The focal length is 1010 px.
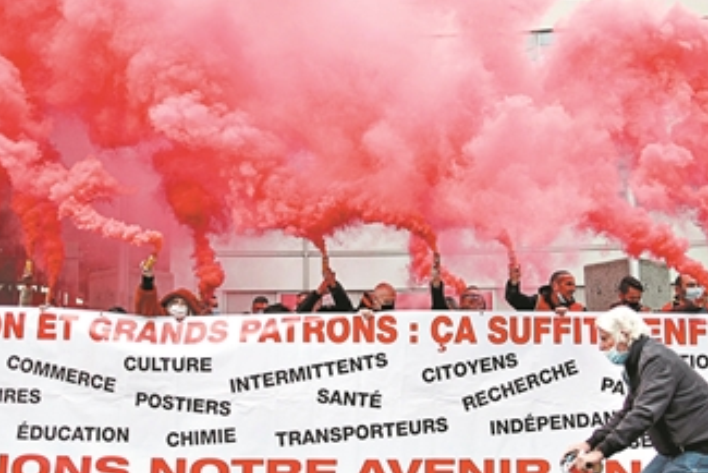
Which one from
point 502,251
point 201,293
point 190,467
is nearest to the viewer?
point 190,467

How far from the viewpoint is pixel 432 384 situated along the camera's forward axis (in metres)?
8.49

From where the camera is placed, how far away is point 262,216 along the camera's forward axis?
46.5ft

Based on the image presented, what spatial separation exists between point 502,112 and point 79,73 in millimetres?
6024

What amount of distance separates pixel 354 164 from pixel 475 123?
2044mm

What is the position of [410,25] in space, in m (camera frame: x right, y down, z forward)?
(0.87, -3.25, 15.39)

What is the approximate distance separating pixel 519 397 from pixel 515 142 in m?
6.77

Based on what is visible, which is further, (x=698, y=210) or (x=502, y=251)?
(x=502, y=251)

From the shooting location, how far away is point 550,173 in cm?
1493

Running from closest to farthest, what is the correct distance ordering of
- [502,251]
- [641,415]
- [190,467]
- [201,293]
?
[641,415] < [190,467] < [201,293] < [502,251]

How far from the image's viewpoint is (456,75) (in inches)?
594

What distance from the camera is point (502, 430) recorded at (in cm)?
842

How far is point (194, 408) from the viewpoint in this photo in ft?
28.1

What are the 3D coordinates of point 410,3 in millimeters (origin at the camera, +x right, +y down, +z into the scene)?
(899, -3691, 15816)

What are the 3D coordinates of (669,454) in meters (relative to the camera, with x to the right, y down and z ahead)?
(1.74, 1.20, 5.55)

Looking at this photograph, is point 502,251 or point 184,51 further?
point 502,251

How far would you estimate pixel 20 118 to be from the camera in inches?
546

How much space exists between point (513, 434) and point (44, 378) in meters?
3.96

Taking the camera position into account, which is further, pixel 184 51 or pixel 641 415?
pixel 184 51

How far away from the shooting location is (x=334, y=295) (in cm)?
1101

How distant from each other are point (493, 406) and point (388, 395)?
88cm

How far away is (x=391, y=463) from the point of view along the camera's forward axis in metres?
8.39

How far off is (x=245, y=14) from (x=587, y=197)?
5752mm
